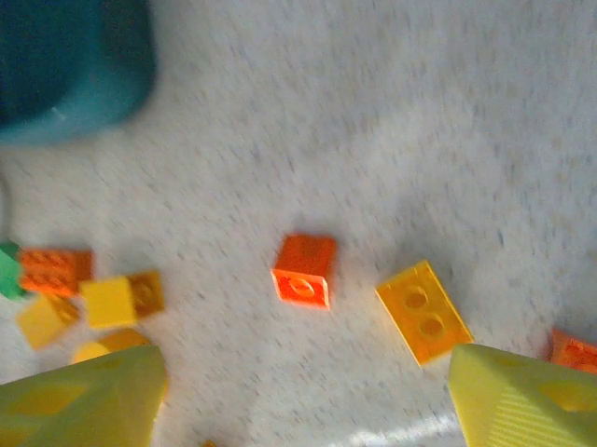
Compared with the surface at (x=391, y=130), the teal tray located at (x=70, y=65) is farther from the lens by six centimetres.
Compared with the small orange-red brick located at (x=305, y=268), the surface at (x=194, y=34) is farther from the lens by four centimetres.
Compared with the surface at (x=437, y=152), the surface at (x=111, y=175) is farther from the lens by six centimetres.
